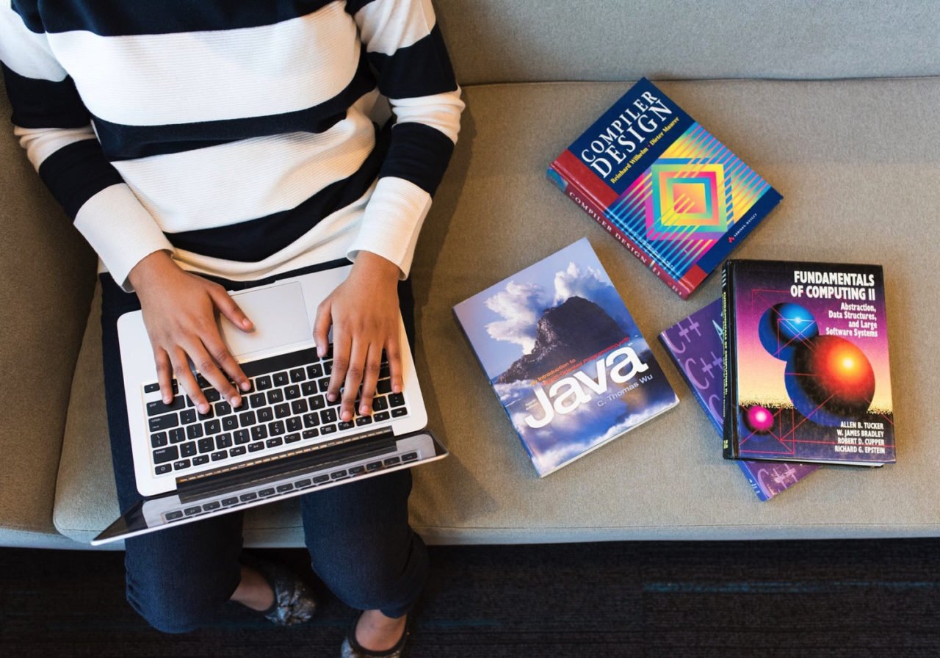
Find which of the blue jeans at pixel (211,546) and the black flat shoe at pixel (285,593) lies farther from the camera. The black flat shoe is farther.
From the camera, how far is the silver laptop at pixel (266,417)? [centimetres] That's 100.8 centimetres.
How far does the camera sit from the laptop keyboard at pixel (258,413)? [centimetres] Roughly 101.0 centimetres from the viewpoint.
distance from camera to the purple c++ book at pixel (708,391)? [centimetres] The depth is 111.4 centimetres.
I want to know how far pixel (125,311) is from the camera. [centimetres] 108.0 centimetres, roughly.
